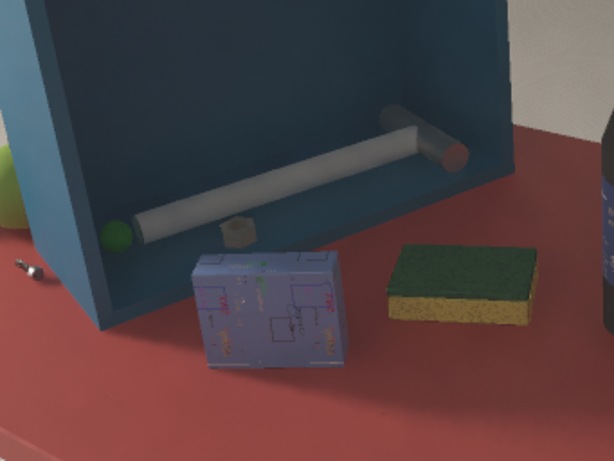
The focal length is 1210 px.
Question: If I'm looking through this camera, how far away is the sponge at (463, 283)?
Answer: 84.4 cm

Question: camera to the hammer at (308, 175) distance pls
Answer: 101.2 cm

Question: For this image, determine the depth of the spot at pixel (168, 62).
Answer: 101.3 cm

Question: Which is at less depth: the spot at pixel (0, 170) or the spot at pixel (434, 449)?
Answer: the spot at pixel (434, 449)

Question: How much larger is the depth of the spot at pixel (159, 141) than that of the spot at pixel (260, 443)?
Answer: 27.7 cm

Question: From this vantage point, how far off is the spot at pixel (231, 29)?
Answer: 102.9 cm

Question: the depth at the spot at pixel (281, 78)?
Answer: 107.2 cm

